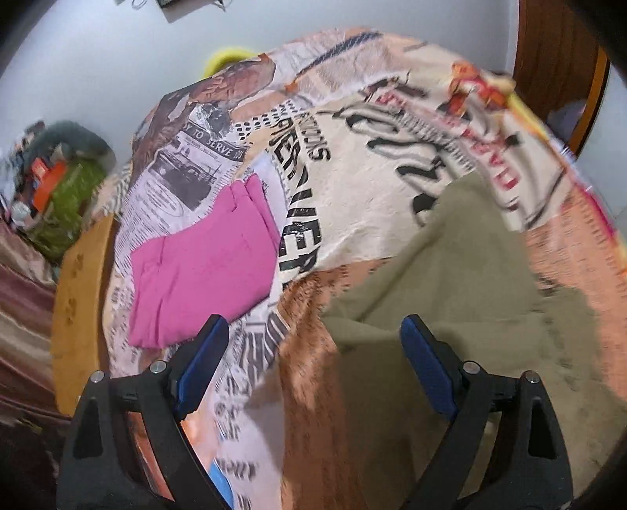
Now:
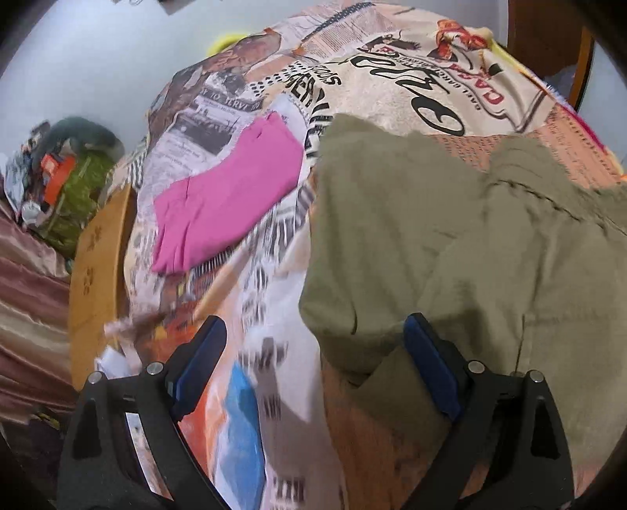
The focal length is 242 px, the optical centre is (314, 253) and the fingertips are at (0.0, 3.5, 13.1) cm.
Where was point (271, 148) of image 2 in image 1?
[245, 229]
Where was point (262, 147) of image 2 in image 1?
[236, 227]
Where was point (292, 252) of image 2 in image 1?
[263, 385]
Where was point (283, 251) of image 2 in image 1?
[252, 366]
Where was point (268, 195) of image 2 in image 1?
[240, 292]
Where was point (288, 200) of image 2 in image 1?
[258, 312]
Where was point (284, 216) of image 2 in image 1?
[253, 329]
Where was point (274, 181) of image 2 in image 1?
[246, 276]
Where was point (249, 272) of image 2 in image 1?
[220, 375]
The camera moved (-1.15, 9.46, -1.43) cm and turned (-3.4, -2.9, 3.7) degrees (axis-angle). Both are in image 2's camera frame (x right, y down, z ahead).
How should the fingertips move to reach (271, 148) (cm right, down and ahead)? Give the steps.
In image 1: (245, 229)
Lens distortion: too large to triangulate
Estimated depth ≈ 27.1 cm
Right of the camera ≈ -5.3 cm
Down from the camera ≈ -12.8 cm
From the fingertips = (right, down, depth) - fingertips = (-5.3, -12.8, 27.1) - (0.0, 3.5, 13.1) = (-5.3, -16.3, 14.0) cm
If I closed now, would that point be between the fingertips? no
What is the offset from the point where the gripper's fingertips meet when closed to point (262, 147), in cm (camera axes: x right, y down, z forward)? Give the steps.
In image 1: (236, 227)
Lens distortion: too large to triangulate
Estimated depth ≈ 28.2 cm
Right of the camera ≈ -6.7 cm
Down from the camera ≈ -13.4 cm
From the fingertips = (right, down, depth) - fingertips = (-6.7, -13.4, 28.2) - (0.0, 3.5, 13.1) = (-6.7, -16.9, 15.1) cm
If I closed now, would that point be between the fingertips? no
